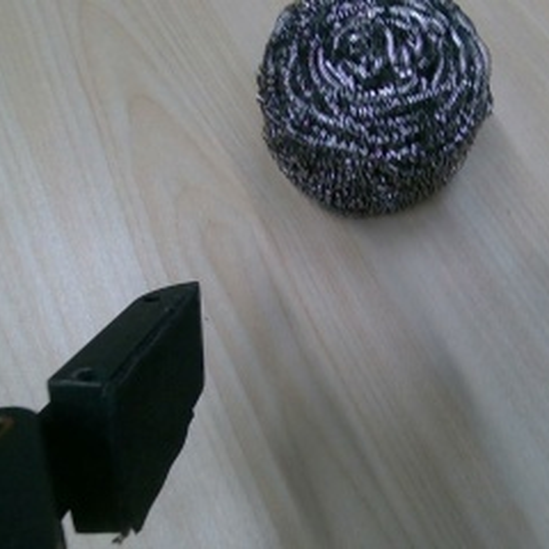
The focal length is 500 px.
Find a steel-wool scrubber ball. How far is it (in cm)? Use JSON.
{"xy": [376, 97], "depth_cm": 11.3}
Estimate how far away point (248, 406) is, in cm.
13.2
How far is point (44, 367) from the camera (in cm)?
13.4
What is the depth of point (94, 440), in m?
0.063
